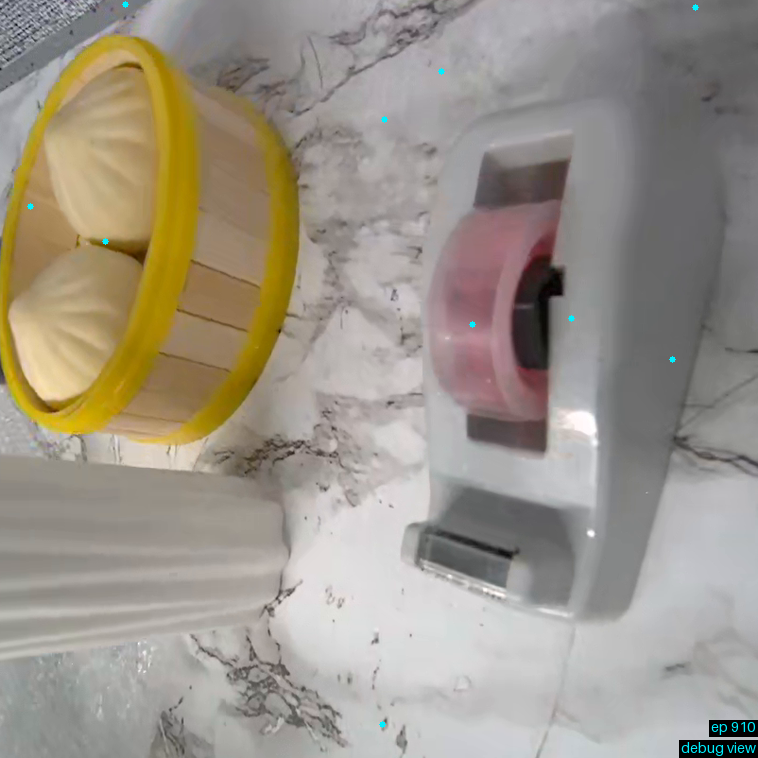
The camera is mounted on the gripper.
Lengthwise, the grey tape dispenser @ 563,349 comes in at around 16 cm.
